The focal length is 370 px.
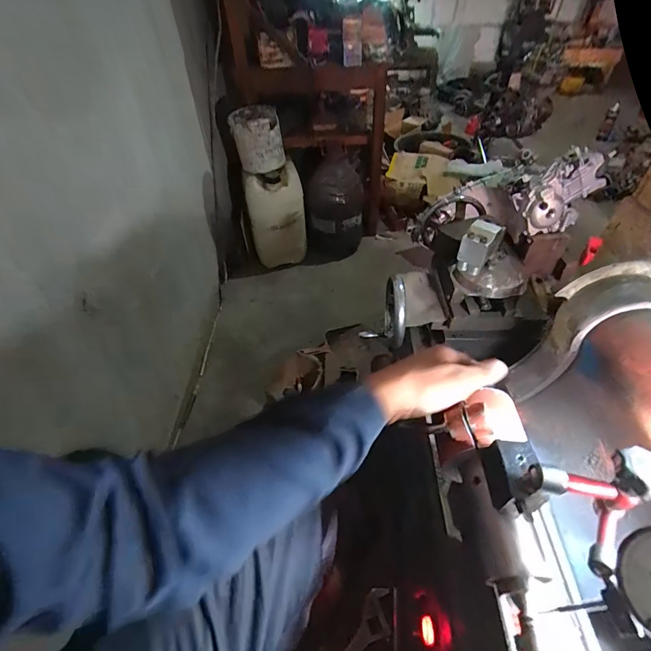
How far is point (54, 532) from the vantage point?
0.224 metres

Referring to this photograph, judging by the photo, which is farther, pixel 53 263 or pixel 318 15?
pixel 318 15

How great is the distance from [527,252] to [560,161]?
37.0 cm

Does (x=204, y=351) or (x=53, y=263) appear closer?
(x=53, y=263)

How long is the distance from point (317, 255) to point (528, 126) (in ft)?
4.804

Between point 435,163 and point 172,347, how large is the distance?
1.886 m

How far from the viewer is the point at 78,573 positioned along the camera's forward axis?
0.230 m

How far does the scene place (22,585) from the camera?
0.688 ft

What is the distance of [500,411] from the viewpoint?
0.347 metres

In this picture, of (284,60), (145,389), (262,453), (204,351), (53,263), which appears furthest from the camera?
(284,60)

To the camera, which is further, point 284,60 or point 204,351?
point 284,60

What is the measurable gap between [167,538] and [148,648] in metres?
0.136

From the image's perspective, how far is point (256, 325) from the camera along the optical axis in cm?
181.6

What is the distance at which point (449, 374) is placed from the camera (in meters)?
0.347

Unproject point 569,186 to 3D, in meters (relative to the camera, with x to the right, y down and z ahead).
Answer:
(1.003, -0.571, 1.535)

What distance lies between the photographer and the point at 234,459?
0.308 meters

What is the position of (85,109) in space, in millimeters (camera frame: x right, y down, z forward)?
(-514, -464, 801)

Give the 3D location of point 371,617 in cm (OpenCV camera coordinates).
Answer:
(9.1, 57.5, 73.5)

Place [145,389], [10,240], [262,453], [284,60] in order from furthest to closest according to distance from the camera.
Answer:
[284,60]
[145,389]
[10,240]
[262,453]

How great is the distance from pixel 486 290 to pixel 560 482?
15.02 inches

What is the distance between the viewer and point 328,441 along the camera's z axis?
0.315 m

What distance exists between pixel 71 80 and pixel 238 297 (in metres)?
1.151

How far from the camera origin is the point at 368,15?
4.261 feet
